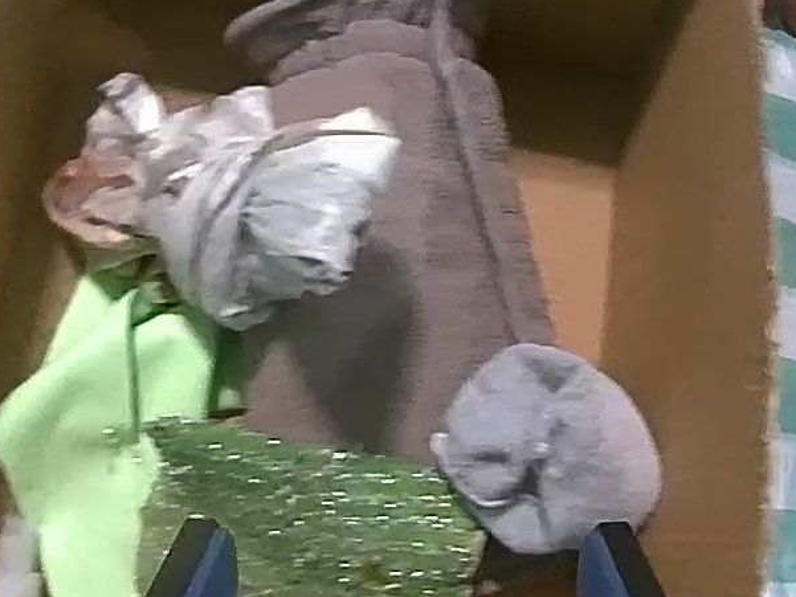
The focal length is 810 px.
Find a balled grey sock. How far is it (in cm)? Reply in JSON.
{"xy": [547, 449], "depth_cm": 20.7}
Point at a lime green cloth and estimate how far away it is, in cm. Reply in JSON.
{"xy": [90, 416], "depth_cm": 24.7}
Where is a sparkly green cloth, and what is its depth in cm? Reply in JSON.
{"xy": [335, 555], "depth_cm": 23.1}
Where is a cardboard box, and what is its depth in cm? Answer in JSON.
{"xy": [699, 283], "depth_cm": 22.0}
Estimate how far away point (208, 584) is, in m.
0.104
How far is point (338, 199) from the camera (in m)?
0.180
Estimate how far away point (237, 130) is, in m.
0.234
